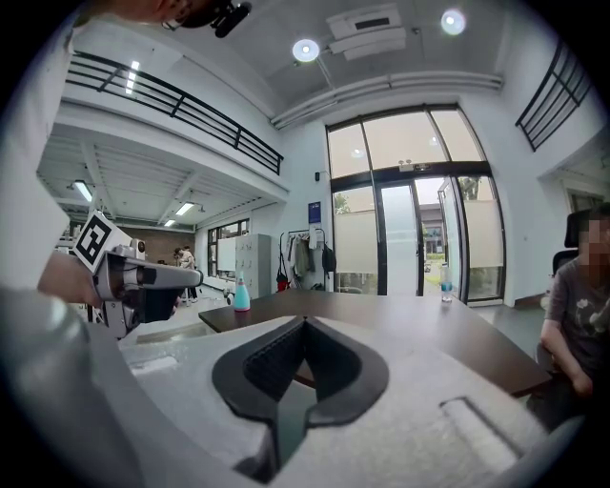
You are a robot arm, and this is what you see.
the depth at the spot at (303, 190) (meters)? 3.09 metres
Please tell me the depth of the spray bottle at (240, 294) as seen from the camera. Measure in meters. 0.66 metres
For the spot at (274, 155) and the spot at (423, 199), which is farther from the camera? The spot at (274, 155)
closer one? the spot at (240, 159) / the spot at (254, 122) The spot at (240, 159)
